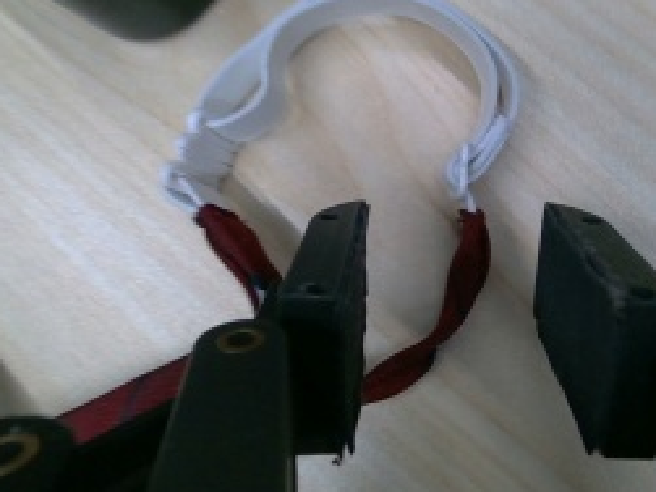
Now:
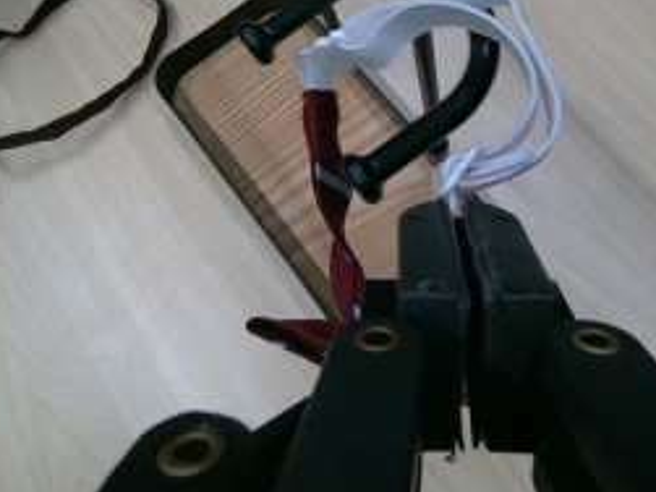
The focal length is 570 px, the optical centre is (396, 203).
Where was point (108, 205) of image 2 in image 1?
out of view
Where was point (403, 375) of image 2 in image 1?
on the gripper
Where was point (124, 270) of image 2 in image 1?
out of view
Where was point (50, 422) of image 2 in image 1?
out of view
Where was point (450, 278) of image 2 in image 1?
on the gripper
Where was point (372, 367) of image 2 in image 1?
on the gripper
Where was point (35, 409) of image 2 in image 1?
out of view
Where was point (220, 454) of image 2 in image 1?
on the gripper
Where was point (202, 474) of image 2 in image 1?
on the gripper
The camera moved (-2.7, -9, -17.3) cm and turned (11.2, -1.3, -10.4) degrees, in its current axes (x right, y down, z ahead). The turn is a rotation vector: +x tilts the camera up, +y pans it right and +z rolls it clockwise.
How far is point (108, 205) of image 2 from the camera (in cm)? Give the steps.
In image 1: out of view, so can't triangulate
Estimated depth ≈ 33.9 cm
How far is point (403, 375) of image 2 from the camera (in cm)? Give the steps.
In image 1: it moves with the camera, so can't triangulate
Estimated depth ≈ 6.4 cm
